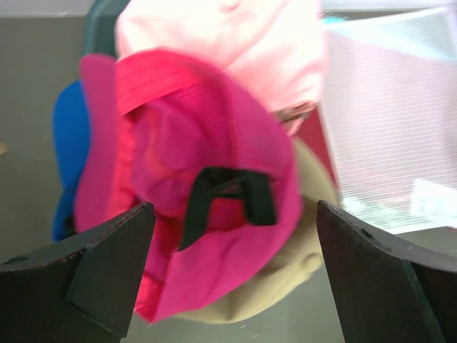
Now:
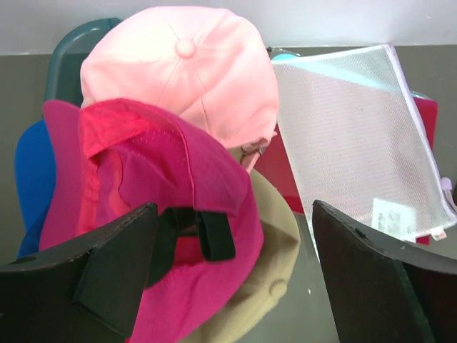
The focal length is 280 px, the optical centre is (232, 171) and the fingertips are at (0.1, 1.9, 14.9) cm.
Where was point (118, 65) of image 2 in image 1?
[156, 18]
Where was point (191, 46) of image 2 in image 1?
out of view
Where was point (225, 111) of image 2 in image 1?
[268, 70]
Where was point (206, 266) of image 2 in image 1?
[240, 232]
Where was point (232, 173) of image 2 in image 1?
[277, 134]
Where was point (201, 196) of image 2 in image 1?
[245, 154]
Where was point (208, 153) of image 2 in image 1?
[252, 110]
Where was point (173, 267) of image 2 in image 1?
[206, 231]
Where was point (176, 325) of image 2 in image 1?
[206, 289]
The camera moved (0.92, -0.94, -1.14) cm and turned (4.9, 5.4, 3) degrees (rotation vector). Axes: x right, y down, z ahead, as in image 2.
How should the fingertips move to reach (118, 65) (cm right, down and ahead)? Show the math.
Same point in image 1: (156, 18)
Lens distortion: small
Corrected for the turn = (156, 18) rotated by (-4.9, -5.4, -3) degrees = (123, 48)
Parallax in y = 48 - 65 = -17 px
Pixels from centre = 48 - 171 = -123 px
Depth = (focal length × move down - pixels from centre × move ahead) / parallax = (280 × (-0.94) - (-123) × (-1.14)) / (-17) = (-263.2 - 140.22) / (-17) = -403.42 / (-17) = 23.7 cm
Right of the camera = (x - centre x) × depth / focal length = (118 - 232) × 23.7 / 280 = -9.6 cm
Down from the camera = (y - centre y) × depth / focal length = (65 - 171) × 23.7 / 280 = -9.0 cm
Offset = (right, down, depth) - fingertips = (-9.6, -9.0, 23.7) - (0.1, 1.9, 14.9) = (-9.7, -10.9, 8.8) cm
Between the fingers? no
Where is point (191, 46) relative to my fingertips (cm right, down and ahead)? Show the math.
Same point in image 1: out of view, so can't triangulate
Estimated depth ≈ 22.5 cm
Right of the camera = (x - centre x) × depth / focal length = (191 - 232) × 22.5 / 280 = -3.3 cm
Down from the camera = (y - centre y) × depth / focal length = (46 - 171) × 22.5 / 280 = -10.0 cm
Offset = (right, down, depth) - fingertips = (-3.3, -10.0, 22.5) - (0.1, 1.9, 14.9) = (-3.4, -11.9, 7.6) cm
Between the fingers? no
